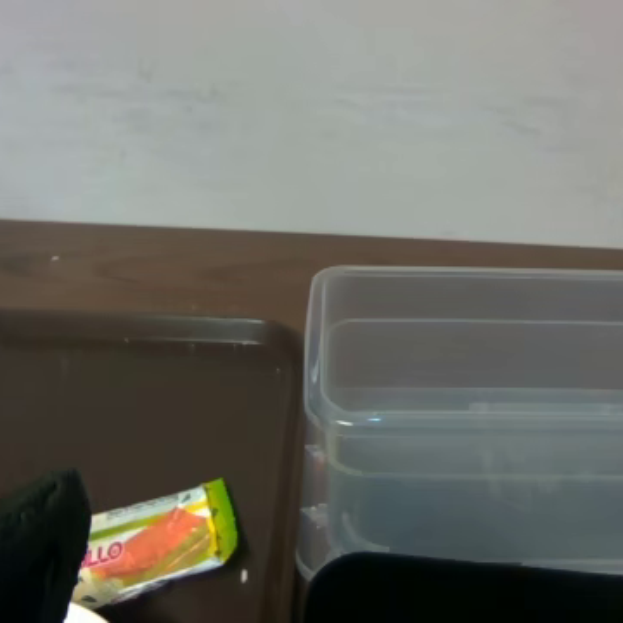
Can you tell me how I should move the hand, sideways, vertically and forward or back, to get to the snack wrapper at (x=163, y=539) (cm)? left 9.1, then down 13.9, then forward 12.5
